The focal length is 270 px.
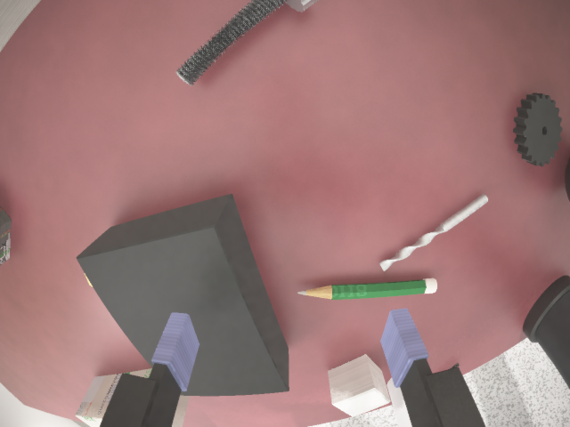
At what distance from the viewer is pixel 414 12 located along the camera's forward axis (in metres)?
0.109

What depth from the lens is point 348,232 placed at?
0.526ft

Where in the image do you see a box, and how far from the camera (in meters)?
[199,283], 0.124 meters

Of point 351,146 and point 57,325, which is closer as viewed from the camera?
point 351,146

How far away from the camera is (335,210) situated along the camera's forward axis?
0.508 feet

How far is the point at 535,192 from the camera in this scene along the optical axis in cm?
14.9

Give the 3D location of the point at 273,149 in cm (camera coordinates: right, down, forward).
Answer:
(-0.6, -3.4, 14.1)

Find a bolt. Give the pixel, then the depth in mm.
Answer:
(232, 33), 103 mm

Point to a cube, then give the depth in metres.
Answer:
(358, 386), 0.182 metres

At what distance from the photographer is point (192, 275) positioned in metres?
0.122

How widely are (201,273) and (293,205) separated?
0.063 meters

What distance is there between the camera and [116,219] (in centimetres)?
15.7

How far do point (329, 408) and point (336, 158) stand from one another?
273 mm

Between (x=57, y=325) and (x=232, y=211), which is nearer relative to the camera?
(x=232, y=211)

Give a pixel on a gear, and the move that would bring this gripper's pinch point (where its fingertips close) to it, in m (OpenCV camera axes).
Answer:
(537, 129), offset (0.168, -0.112, 0.004)

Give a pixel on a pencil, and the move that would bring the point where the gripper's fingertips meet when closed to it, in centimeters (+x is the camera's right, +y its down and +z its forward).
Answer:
(373, 289), offset (5.6, -0.5, 5.1)

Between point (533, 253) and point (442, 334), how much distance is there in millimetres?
115

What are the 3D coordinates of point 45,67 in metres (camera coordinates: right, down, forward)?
(-0.162, -0.099, 0.113)

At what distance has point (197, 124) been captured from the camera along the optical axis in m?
0.135

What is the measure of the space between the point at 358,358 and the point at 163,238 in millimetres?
188

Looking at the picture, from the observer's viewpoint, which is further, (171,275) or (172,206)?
(172,206)

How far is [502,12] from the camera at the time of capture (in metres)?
0.100
